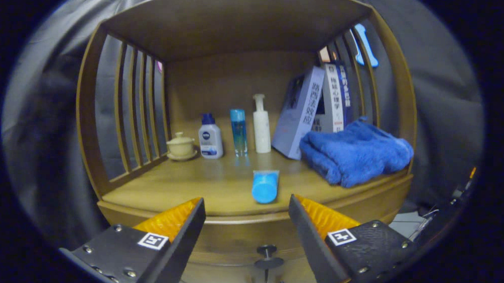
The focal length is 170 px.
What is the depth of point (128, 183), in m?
0.26
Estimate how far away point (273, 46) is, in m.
0.44
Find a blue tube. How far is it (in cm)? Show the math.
Location: (265, 186)
Opposite edges: (252, 186), (278, 187)
Apparent size = √((278 − 252)² + (187 − 186)²) = 26 px
Physical size ≈ 3.0 cm
Depth = focal length × physical size ÷ apparent size = 170 × 3.0 ÷ 26 = 19.6 cm
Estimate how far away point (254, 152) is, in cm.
48.2
